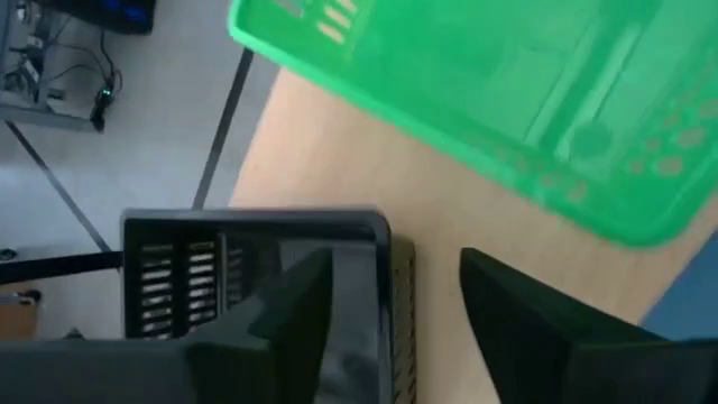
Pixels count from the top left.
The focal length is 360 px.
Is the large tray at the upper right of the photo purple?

No, it is green.

How far left/right must the TCP travel to sit in line with the black basket @ column 202, row 269?

Lining my fingers up with the black basket @ column 202, row 269 takes a sideways move of 4.9 inches left.

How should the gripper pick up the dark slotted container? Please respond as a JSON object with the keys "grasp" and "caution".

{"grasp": "Close the jaws on either side of one upright wall, at the rim.", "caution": "Lift slowly and keep it level."}

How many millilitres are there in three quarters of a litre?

750 millilitres.

Approach-axis distance from fingertips to the black basket @ column 202, row 269, please.

Counting only the direction the gripper points, the black basket @ column 202, row 269 is ahead of the jaw tips by 5.2 inches.

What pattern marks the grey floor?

Dark straight lines.

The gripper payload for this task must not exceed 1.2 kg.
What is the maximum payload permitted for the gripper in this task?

The maximum permitted payload is 1.2 kg.

